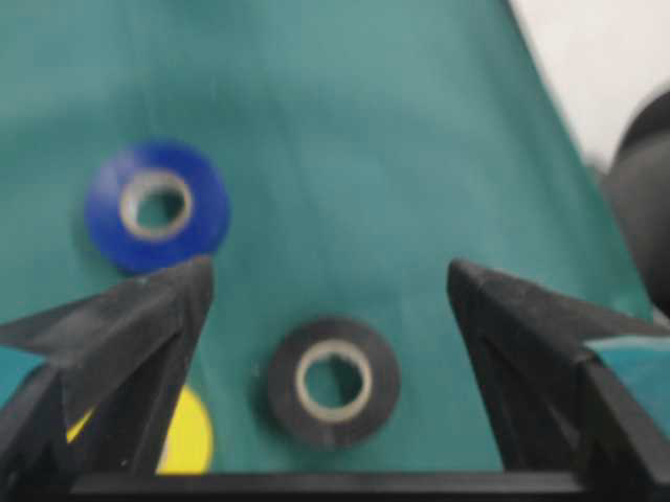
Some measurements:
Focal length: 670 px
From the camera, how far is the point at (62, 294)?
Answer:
Maybe 365 millimetres.
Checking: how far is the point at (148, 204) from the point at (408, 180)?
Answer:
About 150 millimetres apart.
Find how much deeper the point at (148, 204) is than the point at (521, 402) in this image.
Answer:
245 millimetres more distance.
